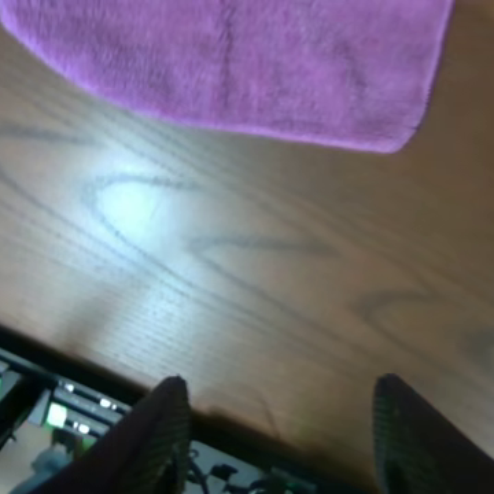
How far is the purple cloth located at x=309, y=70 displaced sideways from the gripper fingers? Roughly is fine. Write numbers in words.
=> two centimetres to the right
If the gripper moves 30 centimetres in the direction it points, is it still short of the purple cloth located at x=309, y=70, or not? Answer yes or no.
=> no
